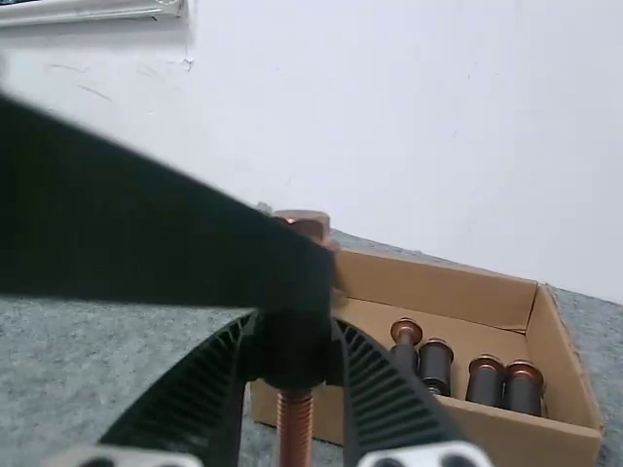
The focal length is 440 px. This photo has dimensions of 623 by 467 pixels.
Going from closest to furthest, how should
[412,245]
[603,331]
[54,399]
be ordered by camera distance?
[54,399] → [603,331] → [412,245]

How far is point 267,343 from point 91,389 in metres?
0.192

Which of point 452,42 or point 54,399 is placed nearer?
point 54,399

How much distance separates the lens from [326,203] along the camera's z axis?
52.0cm

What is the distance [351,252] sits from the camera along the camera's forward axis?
0.362 metres

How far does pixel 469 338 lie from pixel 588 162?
0.635ft

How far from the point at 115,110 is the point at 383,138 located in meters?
0.400

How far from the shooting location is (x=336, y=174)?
502 millimetres

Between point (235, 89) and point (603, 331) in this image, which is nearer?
point (603, 331)

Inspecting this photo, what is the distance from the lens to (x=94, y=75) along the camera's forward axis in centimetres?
63.1

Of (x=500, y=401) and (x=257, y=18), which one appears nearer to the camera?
(x=500, y=401)

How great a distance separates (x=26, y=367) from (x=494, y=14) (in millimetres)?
443

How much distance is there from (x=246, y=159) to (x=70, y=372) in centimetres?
34.4

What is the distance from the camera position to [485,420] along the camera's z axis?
193mm

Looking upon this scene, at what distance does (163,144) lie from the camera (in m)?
0.613

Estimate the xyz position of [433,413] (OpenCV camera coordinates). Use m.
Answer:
(0.024, 0.035, 0.084)

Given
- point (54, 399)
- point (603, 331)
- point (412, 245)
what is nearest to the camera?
point (54, 399)

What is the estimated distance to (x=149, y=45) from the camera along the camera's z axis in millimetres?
569

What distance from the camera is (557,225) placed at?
409 mm

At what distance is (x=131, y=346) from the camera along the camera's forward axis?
291 mm

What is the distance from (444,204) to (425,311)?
0.469ft

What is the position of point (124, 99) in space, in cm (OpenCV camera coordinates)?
(-25.5, -18.2, 62.0)

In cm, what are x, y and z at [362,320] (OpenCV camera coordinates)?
(4.4, 7.1, 34.4)
